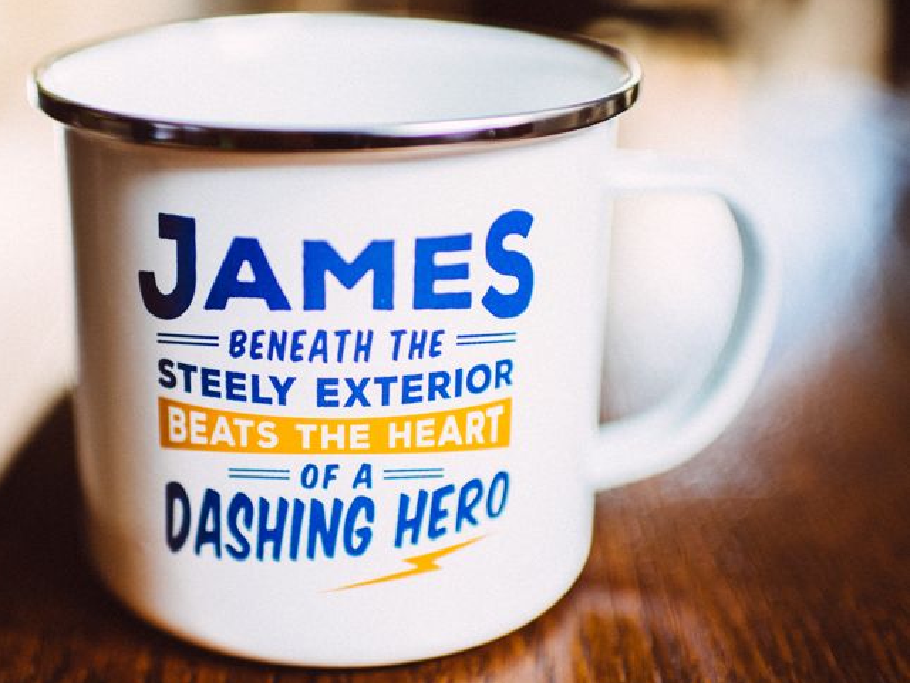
### Is the white mug located at (359, 327) more than 0.04 metres in width?
yes

### real length of the mug rim located at (336, 135)? Answer in meters. Round it. Leave out the unit.
0.08

### Compare the mug handle with the mug rim located at (336, 135): which one is closer to the camera?
mug rim

### How far back from the lens is the white mug located at (359, 327)? Answer in meters. Round it. Leave out the unit.
0.24

